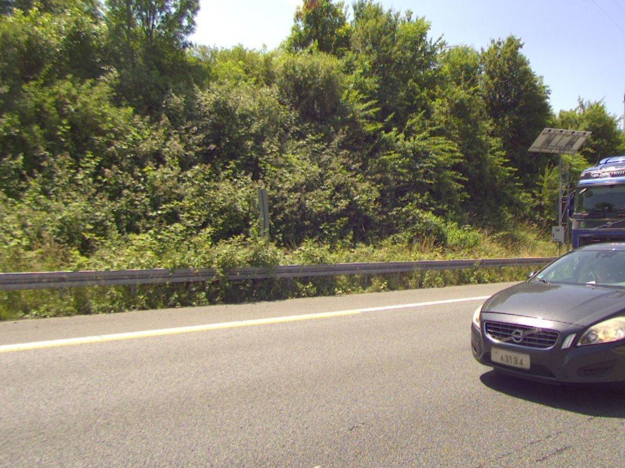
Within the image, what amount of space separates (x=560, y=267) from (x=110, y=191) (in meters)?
12.5

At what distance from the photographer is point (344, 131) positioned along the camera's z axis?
71.6 feet

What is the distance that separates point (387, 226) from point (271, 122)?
6.03m

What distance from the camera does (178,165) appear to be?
17.1 meters

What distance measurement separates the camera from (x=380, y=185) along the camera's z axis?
21.2 metres

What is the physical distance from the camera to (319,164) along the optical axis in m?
20.9

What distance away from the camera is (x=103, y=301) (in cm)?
1134

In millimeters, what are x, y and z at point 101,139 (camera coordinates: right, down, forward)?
(-6100, -2640, 16527)

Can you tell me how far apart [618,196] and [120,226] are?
47.0 ft

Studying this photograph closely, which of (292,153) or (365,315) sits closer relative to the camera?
(365,315)

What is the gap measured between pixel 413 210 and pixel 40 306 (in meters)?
14.2

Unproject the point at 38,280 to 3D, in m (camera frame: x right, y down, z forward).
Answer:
(-5.25, 0.87, 11.07)

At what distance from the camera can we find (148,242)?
1344 cm

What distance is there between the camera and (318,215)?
1861 centimetres

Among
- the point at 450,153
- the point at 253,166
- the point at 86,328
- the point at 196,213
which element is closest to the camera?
the point at 86,328

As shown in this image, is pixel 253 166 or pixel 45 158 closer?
pixel 45 158

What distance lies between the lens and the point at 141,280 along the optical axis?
1213 centimetres

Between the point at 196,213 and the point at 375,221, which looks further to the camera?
the point at 375,221

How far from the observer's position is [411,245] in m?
20.1

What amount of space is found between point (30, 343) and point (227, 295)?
5.49 metres

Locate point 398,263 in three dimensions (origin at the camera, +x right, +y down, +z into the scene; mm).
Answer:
(2663, 878, 16593)

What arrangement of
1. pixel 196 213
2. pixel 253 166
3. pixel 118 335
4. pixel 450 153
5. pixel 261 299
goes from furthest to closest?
pixel 450 153 > pixel 253 166 > pixel 196 213 > pixel 261 299 > pixel 118 335

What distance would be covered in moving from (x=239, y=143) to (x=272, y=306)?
29.2 feet
